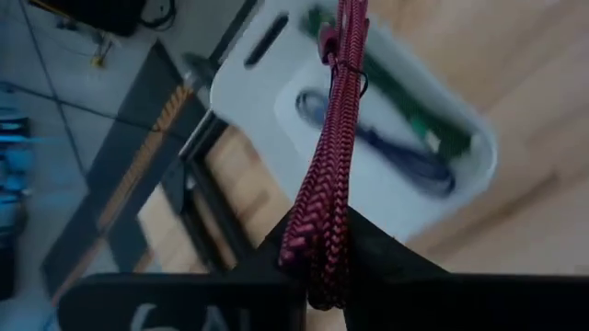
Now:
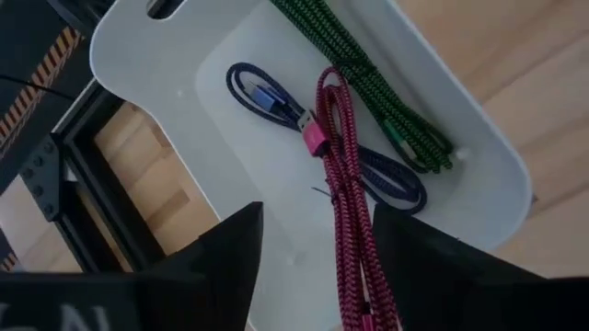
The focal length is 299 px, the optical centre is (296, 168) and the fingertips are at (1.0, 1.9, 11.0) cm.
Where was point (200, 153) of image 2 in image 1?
[276, 157]
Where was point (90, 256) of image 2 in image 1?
[203, 244]
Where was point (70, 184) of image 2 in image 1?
[188, 192]
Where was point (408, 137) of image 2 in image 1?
[434, 125]
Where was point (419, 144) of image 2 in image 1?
[443, 129]
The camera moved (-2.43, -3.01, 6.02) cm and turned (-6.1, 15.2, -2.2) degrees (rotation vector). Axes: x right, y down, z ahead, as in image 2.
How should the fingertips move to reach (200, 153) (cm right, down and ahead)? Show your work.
In image 1: (276, 157)
Lens distortion: small
With the camera's turn undone = (276, 157) rotated by (6.1, -15.2, 2.2) degrees = (193, 121)
Parallax in y = 121 - 153 = -32 px
Pixels from centre = 121 - 168 = -47 px
Depth = (focal length * move down - pixels from centre * move ahead) / parallax = (299 * (-3.01) - (-47) * 6.02) / (-32) = (-899.99 - (-282.94)) / (-32) = -617.05 / (-32) = 19.3 cm
Right of the camera = (x - centre x) * depth / focal length = (200 - 296) * 19.3 / 299 = -6.2 cm
Down from the camera = (y - centre y) * depth / focal length = (153 - 168) * 19.3 / 299 = -1.0 cm
Offset = (right, down, depth) - fingertips = (-6.2, -1.0, 19.3) - (1.0, 1.9, 11.0) = (-7.2, -2.9, 8.3) cm
Would closing now pinch that exact spot? no
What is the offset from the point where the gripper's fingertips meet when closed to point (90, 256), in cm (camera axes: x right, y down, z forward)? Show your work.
In image 1: (203, 244)
Lens distortion: small
With the camera's turn undone = (203, 244) rotated by (6.1, -15.2, 2.2) degrees = (106, 213)
Parallax in y = 213 - 256 = -43 px
Pixels from centre = 213 - 168 = 45 px
Depth = (focal length * move down - pixels from centre * move ahead) / parallax = (299 * (-3.01) - 45 * 6.02) / (-43) = (-899.99 - 270.9) / (-43) = -1170.89 / (-43) = 27.2 cm
Right of the camera ~ -19.0 cm
Down from the camera ~ 8.1 cm
Offset = (right, down, depth) - fingertips = (-19.0, 8.1, 27.2) - (1.0, 1.9, 11.0) = (-20.0, 6.2, 16.2) cm
Would closing now pinch that exact spot? no
